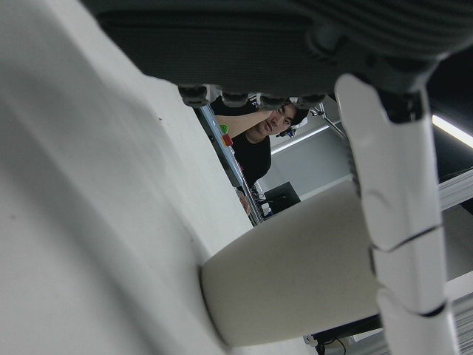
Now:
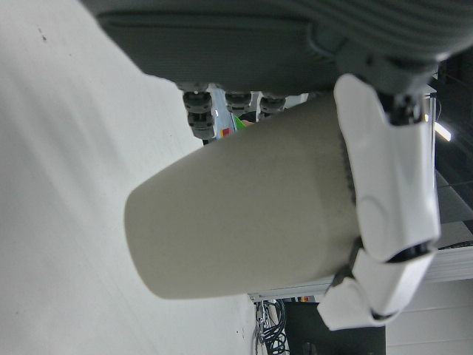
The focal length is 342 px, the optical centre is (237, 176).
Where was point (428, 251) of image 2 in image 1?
on the gripper
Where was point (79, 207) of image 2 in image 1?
[209, 242]
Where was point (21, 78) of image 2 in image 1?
[151, 144]
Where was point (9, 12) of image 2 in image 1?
[124, 85]
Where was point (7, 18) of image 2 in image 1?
[125, 91]
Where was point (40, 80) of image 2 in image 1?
[156, 140]
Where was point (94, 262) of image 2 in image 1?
hidden
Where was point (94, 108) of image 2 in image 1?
[175, 149]
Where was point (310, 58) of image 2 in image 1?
on the gripper
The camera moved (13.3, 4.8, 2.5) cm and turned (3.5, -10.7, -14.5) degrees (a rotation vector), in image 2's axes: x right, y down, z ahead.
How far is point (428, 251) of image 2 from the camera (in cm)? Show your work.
In image 1: it moves with the camera, so can't triangulate
Estimated depth ≈ 8.1 cm
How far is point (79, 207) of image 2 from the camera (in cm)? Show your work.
In image 1: (209, 242)
Lens distortion: small
With the camera's turn undone = (209, 242) rotated by (-3.5, 10.7, 14.5) degrees = (254, 262)
Disparity in x = 254 - 79 = 175 px
Pixels from centre = 254 - 237 = 17 px
Depth = (focal length × move right - pixels from centre × move ahead) / disparity = (342 × 13.3 - 17 × 2.5) / 175 = (4548.6 - 42.5) / 175 = 4506.1 / 175 = 25.7 cm
